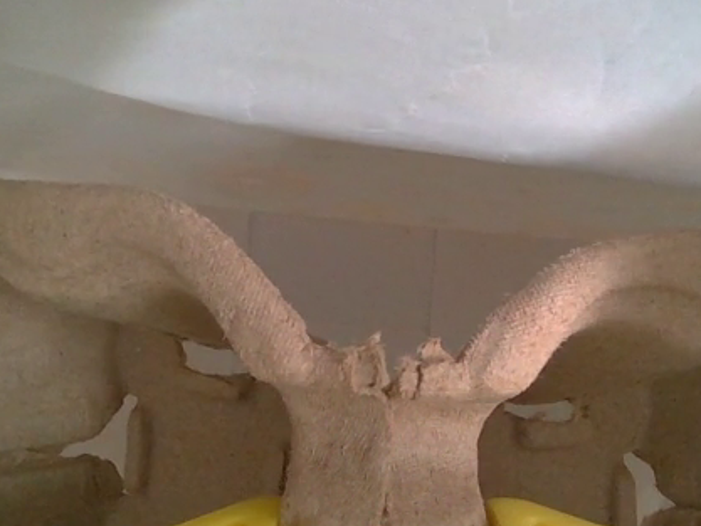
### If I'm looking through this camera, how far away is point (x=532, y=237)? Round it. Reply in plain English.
The camera sees point (x=532, y=237) at a depth of 25 cm.

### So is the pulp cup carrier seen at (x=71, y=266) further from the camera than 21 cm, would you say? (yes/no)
no

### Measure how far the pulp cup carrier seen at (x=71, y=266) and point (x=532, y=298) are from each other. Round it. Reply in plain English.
A string stretched from the pulp cup carrier seen at (x=71, y=266) to point (x=532, y=298) would measure 6 cm.

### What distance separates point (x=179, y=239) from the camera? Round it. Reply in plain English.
Relative to the camera, point (x=179, y=239) sits at a depth of 8 cm.

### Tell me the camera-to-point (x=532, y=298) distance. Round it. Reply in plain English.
From where the picture was taken, point (x=532, y=298) is about 8 cm away.

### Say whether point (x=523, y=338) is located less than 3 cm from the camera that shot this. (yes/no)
no

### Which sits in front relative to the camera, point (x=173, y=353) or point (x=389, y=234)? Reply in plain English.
Of point (x=173, y=353) and point (x=389, y=234), the one in front from the camera's view is point (x=173, y=353).

